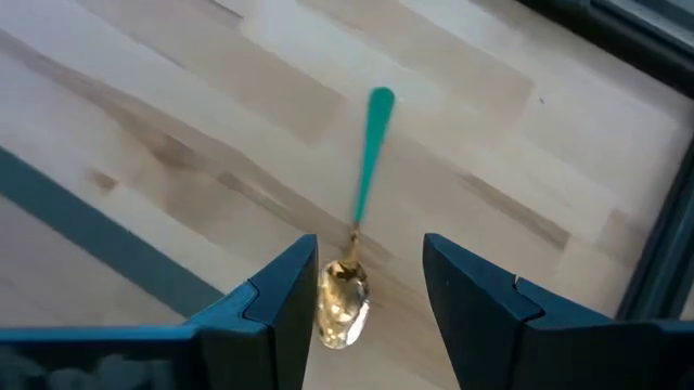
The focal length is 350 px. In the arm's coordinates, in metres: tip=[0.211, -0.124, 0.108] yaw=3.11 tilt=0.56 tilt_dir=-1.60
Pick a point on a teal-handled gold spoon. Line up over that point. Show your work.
Teal-handled gold spoon: at (358, 218)
Spot straight below the gripper: (362, 258)
Error right in the picture ~ -0.002 m
Error up in the picture ~ 0.026 m
Picture right, in the arm's axes = (cos(yaw), sin(yaw)) = (cos(3.11), sin(3.11)) = (-1.000, 0.032)
Picture up, in the arm's axes = (-sin(yaw), cos(yaw)) = (-0.032, -1.000)
Move = error right * picture right + error up * picture up = -0.002 * (-1.000, 0.032) + 0.026 * (-0.032, -1.000) = (0.001, -0.026) m
Goal = tip + move = (0.211, -0.124) + (0.001, -0.026) = (0.212, -0.150) m
Distance to move = sqrt(0.001**2 + (-0.026)**2) = 0.026 m
Lined up to begin with (within 0.02 m)? 0.026 >= 0.02, so no
